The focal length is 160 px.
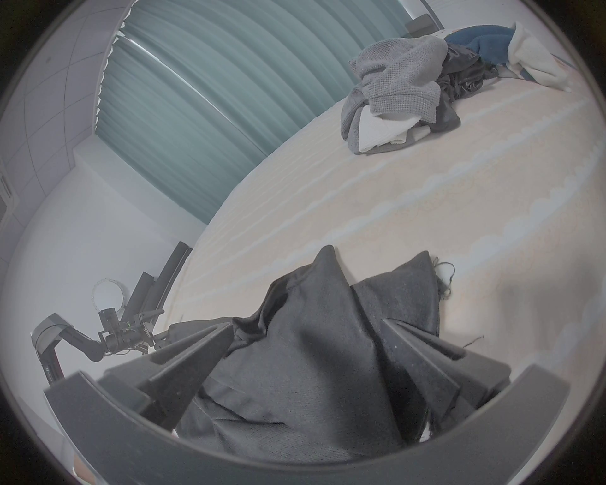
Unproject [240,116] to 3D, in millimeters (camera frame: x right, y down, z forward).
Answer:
(-555, -1116, 1172)

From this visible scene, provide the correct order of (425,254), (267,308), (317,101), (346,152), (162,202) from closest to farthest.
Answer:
(425,254) → (267,308) → (346,152) → (317,101) → (162,202)

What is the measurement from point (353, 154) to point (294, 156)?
35.1 centimetres

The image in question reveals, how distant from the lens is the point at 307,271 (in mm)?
155

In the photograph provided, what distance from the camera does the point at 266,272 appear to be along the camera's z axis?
0.721 feet

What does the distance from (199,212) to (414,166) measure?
261.4 cm

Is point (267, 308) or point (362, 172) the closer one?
point (267, 308)

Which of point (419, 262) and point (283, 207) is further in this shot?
point (283, 207)

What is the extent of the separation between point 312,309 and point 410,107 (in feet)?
0.724

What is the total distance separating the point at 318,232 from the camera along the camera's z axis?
19.3 centimetres

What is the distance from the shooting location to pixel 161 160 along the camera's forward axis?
146.6 centimetres

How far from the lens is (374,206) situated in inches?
6.11

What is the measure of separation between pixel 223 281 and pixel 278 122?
56.47 inches

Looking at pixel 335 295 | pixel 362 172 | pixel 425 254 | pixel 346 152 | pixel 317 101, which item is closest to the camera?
pixel 425 254

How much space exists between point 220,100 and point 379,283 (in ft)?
5.758

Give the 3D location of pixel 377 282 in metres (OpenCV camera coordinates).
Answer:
(0.050, 0.026, 0.103)

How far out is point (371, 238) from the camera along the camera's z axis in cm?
13.8

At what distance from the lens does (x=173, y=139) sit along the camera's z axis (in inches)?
50.98

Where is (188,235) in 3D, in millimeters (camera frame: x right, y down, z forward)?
(-1687, -109, 2103)

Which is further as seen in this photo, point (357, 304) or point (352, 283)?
point (352, 283)

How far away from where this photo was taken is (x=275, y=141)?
4.440 ft

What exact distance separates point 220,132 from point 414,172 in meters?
1.762

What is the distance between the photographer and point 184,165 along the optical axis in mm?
1552
